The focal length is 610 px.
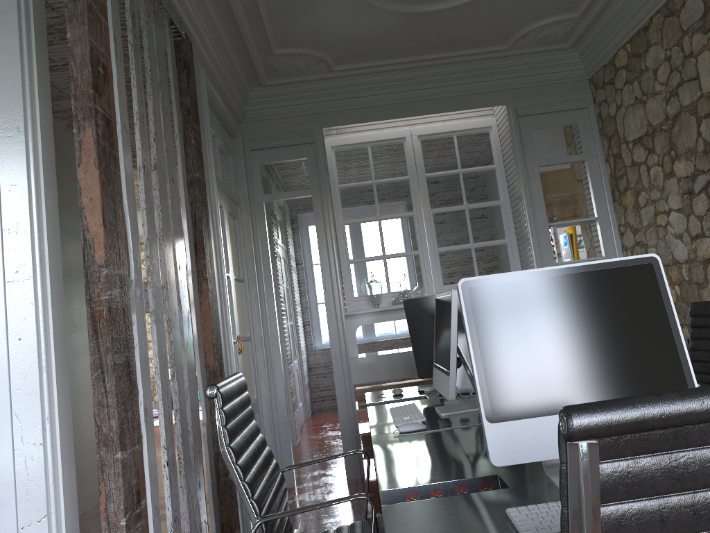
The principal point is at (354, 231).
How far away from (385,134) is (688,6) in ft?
7.91

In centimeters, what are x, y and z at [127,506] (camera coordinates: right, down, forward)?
(-64, 77, 173)

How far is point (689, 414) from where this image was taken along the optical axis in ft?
2.36

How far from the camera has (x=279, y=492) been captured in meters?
1.99

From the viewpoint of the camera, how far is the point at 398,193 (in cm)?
514

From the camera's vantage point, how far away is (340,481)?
4.45 m

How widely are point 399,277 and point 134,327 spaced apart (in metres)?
3.14

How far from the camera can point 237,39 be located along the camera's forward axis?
3.92 m

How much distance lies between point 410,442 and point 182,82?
2194mm

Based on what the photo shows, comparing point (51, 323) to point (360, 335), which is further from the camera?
point (360, 335)

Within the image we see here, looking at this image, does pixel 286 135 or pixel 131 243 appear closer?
pixel 131 243

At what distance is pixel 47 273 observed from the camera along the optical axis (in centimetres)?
209

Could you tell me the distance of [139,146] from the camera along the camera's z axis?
242cm

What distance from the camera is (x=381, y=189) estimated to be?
16.9 ft

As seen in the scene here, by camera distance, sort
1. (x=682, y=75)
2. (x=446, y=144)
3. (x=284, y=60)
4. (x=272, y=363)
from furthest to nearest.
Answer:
(x=446, y=144)
(x=272, y=363)
(x=284, y=60)
(x=682, y=75)

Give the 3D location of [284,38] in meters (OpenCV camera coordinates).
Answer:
(-0.46, -1.26, 4.00)

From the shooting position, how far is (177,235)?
9.12 ft

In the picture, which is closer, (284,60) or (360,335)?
(284,60)

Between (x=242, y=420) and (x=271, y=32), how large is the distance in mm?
2675

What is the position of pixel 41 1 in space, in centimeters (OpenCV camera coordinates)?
(-118, -87, 231)

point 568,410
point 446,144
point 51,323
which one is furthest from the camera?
point 446,144

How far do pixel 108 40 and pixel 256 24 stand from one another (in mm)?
1822

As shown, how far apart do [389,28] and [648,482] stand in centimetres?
369
